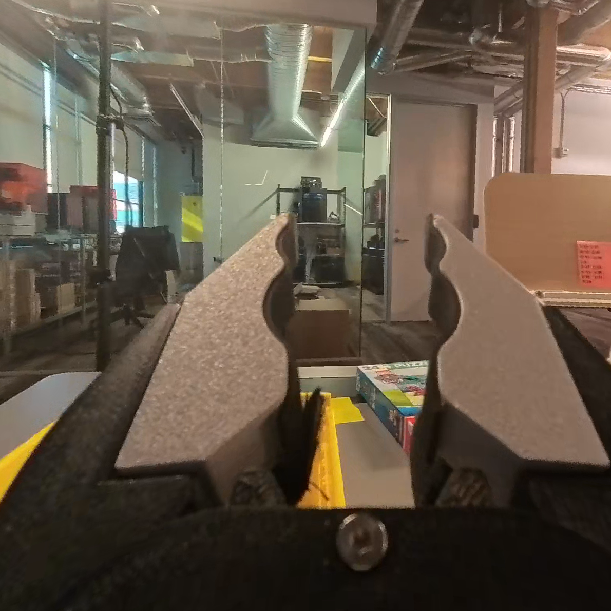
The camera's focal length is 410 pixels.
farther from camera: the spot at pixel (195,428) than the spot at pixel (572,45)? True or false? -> False
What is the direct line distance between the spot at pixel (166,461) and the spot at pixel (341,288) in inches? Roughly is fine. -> 193
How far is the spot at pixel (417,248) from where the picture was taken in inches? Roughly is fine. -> 171
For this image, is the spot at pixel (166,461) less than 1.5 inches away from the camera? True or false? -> False
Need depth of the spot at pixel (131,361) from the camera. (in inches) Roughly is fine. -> 3
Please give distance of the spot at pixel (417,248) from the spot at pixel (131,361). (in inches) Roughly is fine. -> 177
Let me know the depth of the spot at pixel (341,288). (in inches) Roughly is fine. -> 195
